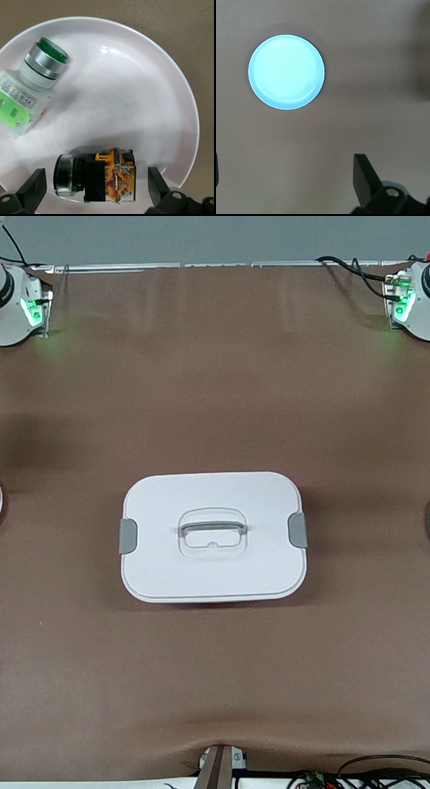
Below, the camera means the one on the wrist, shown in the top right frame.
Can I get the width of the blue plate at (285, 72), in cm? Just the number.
18.8
